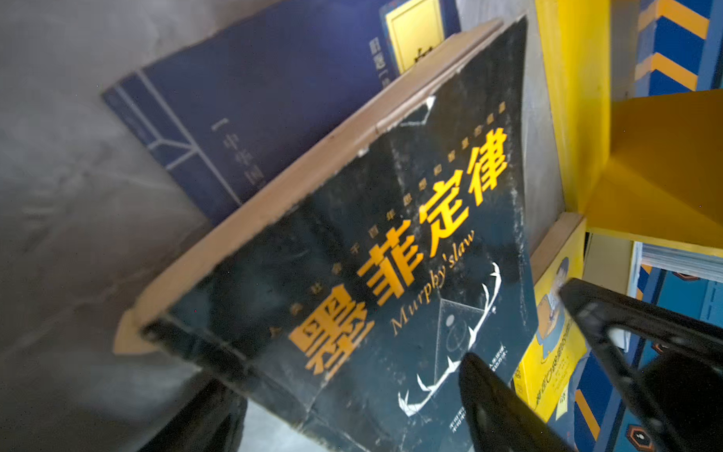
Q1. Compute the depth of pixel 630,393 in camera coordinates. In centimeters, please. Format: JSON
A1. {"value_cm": 12.5}

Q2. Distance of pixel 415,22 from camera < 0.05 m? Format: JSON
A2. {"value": false}

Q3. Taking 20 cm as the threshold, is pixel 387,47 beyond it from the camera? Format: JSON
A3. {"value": false}

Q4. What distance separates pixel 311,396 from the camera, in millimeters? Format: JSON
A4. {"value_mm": 90}

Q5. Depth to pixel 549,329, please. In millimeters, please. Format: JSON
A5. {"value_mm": 287}

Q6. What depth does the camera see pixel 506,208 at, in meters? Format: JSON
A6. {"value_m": 0.136}

